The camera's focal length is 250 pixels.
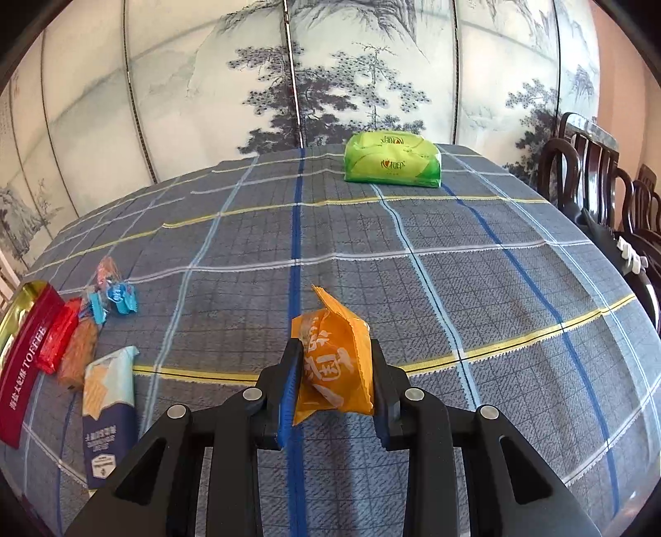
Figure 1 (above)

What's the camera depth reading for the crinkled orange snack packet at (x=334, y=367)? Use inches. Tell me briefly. Depth: 3.7 inches.
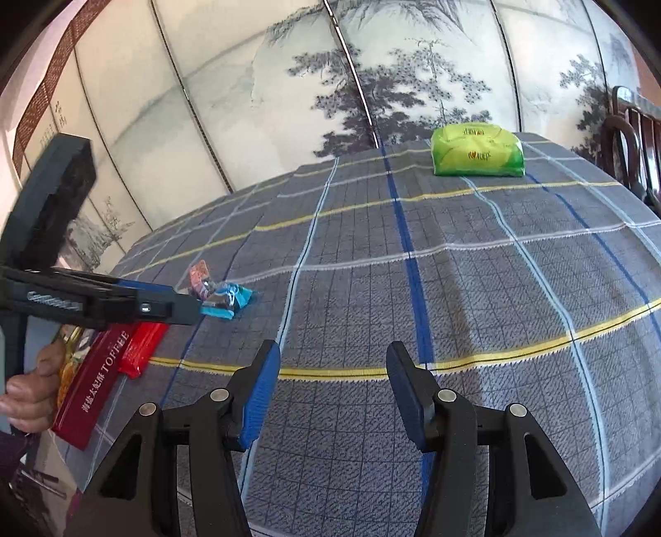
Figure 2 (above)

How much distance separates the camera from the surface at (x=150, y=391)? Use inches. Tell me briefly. The surface at (x=150, y=391) sits about 7.2 inches away.
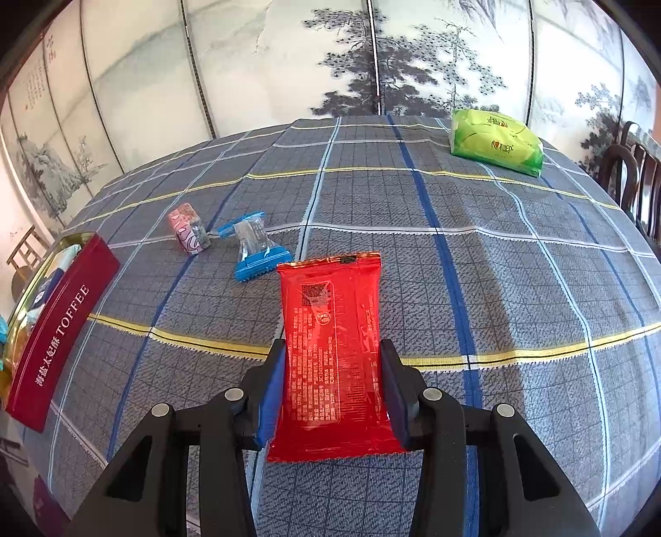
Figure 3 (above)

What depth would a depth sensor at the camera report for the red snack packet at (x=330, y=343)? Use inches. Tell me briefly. 4.5 inches.
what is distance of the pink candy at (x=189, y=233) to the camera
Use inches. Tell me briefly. I'd say 7.3 inches.
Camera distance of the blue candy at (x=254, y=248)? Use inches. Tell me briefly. Close to 6.9 inches.
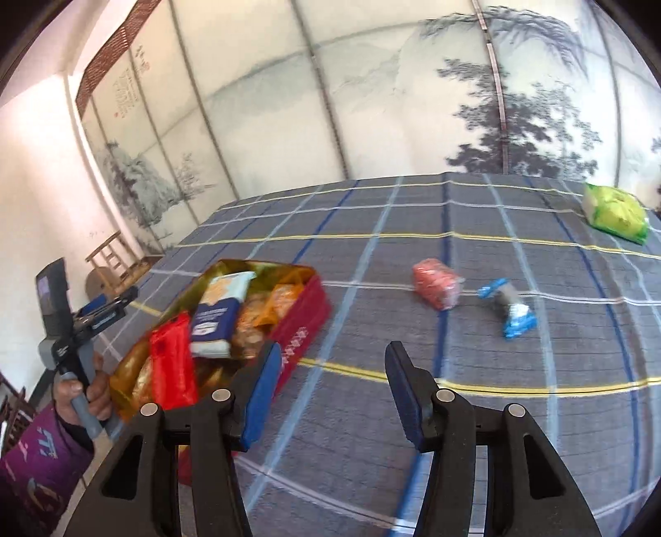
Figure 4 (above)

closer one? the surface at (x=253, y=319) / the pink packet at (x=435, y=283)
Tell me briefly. The pink packet at (x=435, y=283) is the nearer one.
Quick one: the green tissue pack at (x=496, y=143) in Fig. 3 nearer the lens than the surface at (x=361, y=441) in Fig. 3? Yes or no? no
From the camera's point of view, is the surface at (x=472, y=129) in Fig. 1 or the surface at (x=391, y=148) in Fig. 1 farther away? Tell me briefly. My answer is the surface at (x=472, y=129) in Fig. 1.
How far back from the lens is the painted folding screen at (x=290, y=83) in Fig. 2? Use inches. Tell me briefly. The camera is 20.8 inches from the painted folding screen at (x=290, y=83) in Fig. 2.
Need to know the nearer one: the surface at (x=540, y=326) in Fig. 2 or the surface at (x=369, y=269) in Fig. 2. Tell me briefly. The surface at (x=540, y=326) in Fig. 2 is in front.
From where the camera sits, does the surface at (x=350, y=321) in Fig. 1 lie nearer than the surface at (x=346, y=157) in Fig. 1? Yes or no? yes
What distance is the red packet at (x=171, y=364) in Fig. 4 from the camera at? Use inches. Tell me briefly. I'd estimate 7.8 inches.
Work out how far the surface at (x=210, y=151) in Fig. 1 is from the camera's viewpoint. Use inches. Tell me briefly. 24.1 inches, roughly.
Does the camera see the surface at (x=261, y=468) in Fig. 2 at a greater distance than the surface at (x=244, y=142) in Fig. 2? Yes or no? no
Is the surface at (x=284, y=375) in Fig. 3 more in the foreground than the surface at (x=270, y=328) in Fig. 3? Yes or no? yes
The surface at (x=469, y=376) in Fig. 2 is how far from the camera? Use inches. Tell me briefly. Its depth is about 4.8 inches.
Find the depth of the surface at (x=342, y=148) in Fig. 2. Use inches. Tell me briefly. Around 25.6 inches.
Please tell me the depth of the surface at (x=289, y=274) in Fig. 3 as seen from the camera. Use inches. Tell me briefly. Depth: 5.4 inches.
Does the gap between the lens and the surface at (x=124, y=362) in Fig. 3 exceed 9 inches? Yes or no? no
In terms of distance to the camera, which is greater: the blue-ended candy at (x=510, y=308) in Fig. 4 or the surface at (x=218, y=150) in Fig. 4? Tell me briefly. Looks like the surface at (x=218, y=150) in Fig. 4.
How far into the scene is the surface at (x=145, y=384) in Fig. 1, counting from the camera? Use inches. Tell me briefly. Maybe 5.4 inches.
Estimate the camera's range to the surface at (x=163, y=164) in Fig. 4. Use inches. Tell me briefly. Around 42.2 inches.
